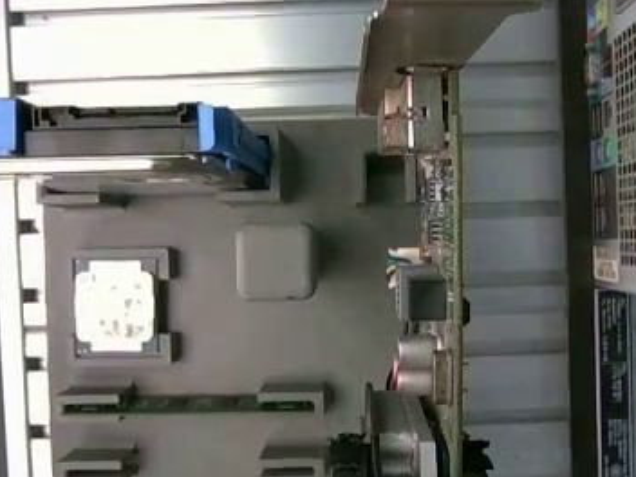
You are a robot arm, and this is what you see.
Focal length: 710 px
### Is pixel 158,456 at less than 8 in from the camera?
Nope

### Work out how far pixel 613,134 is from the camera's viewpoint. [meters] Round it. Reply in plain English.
The distance between the lens and pixel 613,134 is 0.34 m.

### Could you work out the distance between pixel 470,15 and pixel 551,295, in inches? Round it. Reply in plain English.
From pixel 470,15 to pixel 551,295 it is 12 in.

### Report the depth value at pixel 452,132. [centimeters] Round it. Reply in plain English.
From where the picture was taken, pixel 452,132 is about 13 cm away.

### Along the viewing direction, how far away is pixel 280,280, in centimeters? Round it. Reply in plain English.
In this image, the depth of pixel 280,280 is roughly 26 cm.

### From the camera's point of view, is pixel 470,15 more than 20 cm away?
Nope

